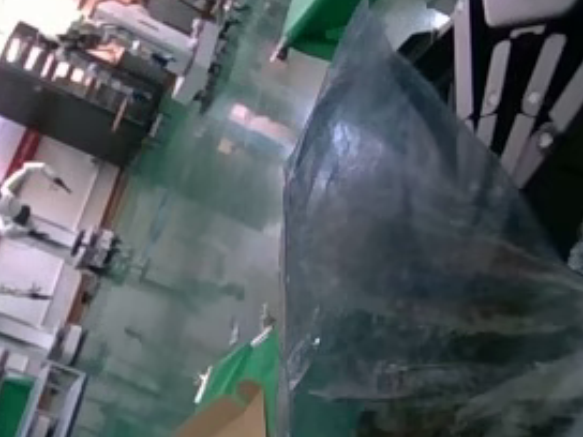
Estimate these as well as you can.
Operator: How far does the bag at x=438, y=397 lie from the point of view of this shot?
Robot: That's 0.197 meters.
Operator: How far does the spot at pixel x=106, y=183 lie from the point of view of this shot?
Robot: That's 8.261 meters.
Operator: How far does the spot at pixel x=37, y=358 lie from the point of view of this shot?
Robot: That's 6.649 meters.
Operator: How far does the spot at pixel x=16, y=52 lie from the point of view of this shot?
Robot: That's 7.890 meters.
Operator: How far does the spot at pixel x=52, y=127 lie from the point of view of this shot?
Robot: That's 8.102 meters.
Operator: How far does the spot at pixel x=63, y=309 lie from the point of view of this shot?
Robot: That's 7.596 meters.
